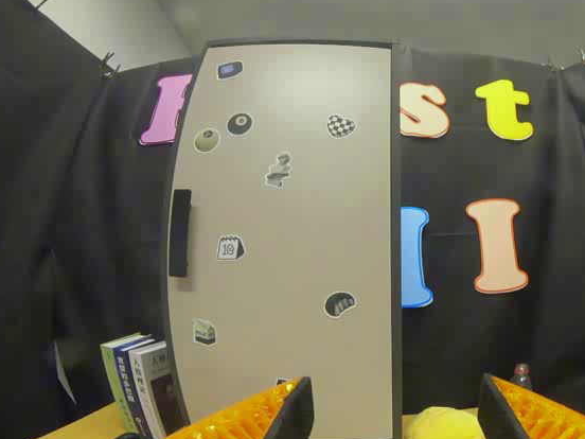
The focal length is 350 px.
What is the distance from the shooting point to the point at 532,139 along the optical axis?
0.91 meters

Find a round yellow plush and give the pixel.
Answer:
[444,435]

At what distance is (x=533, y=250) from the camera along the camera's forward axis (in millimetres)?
849

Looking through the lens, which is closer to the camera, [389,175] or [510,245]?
[389,175]

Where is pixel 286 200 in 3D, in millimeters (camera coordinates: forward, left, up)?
(535, 10, 32)

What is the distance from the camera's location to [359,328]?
498 millimetres

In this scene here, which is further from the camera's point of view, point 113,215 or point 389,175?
point 113,215

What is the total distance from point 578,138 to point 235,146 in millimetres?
1045

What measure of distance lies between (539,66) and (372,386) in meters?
1.36

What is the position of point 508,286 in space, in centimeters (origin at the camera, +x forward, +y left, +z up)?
(84.3, -61.2, -22.2)

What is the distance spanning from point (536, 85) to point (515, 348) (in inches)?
42.01

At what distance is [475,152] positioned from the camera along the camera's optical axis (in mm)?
944

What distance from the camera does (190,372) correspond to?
51.3 cm

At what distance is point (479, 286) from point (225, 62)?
3.005 ft

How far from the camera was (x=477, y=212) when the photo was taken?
901 millimetres

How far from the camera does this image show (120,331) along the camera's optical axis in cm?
100.1

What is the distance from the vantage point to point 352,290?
50.7 centimetres

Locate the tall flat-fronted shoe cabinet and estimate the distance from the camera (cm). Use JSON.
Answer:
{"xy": [289, 243], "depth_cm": 52.7}

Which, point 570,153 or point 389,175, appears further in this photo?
point 570,153
